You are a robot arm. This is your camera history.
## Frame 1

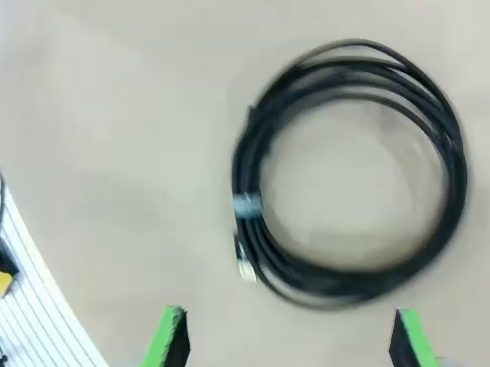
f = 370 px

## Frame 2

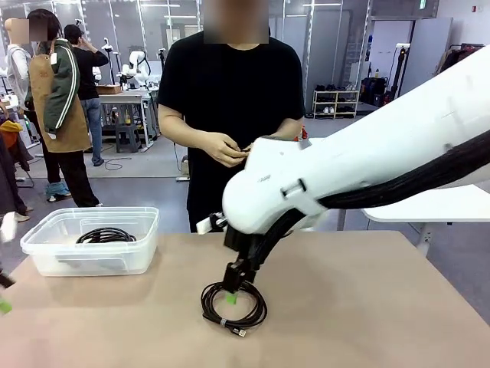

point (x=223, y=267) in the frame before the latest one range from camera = 25.1 cm.
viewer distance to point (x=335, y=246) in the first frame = 23.0 cm.
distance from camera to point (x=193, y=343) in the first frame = 26.6 cm.
